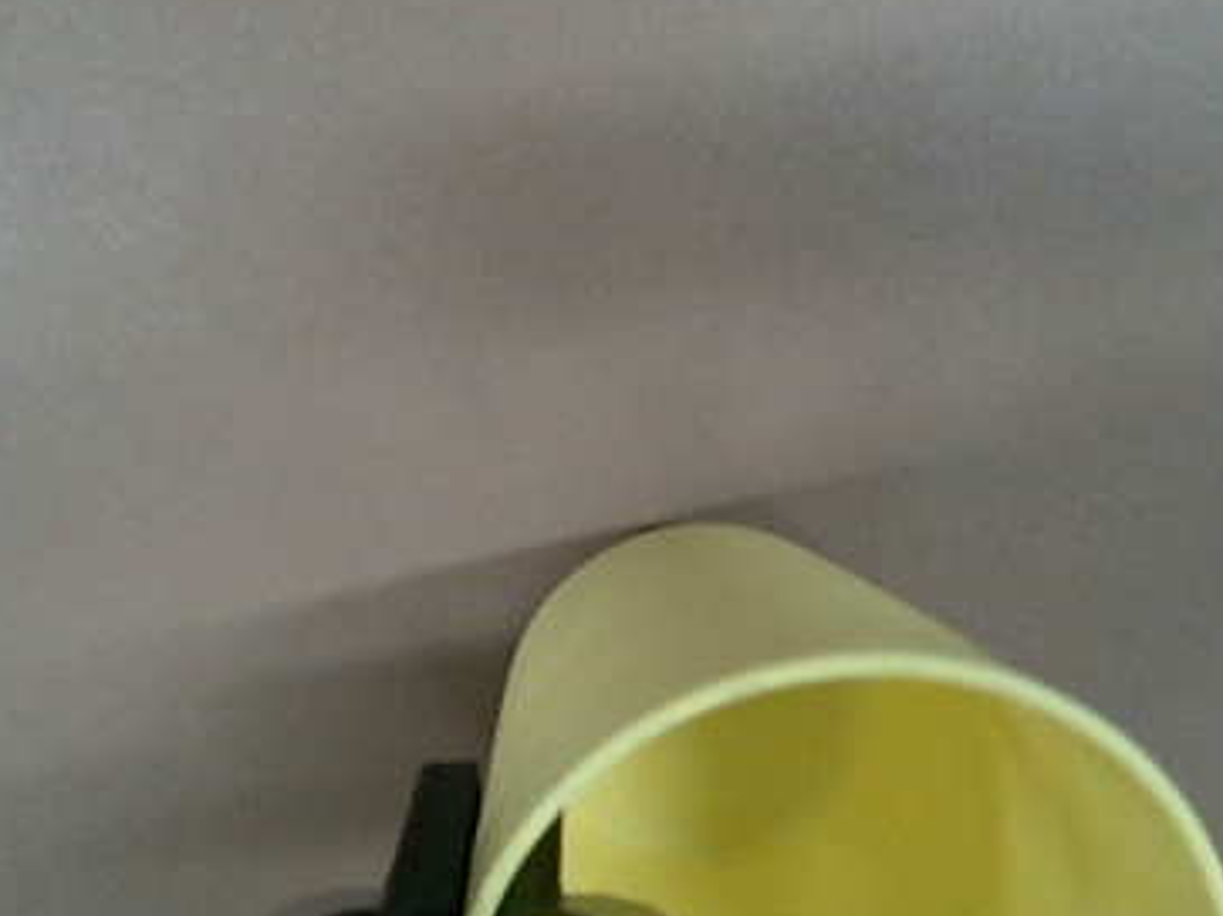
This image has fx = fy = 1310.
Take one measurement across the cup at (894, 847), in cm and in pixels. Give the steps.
Actual size ≈ 7.2 cm
Edges: (474, 861), (1210, 838)
Apparent size = √((1210 − 474)² + (861 − 838)²) = 736 px
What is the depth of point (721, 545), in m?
0.180
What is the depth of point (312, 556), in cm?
19.1
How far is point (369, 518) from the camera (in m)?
0.191
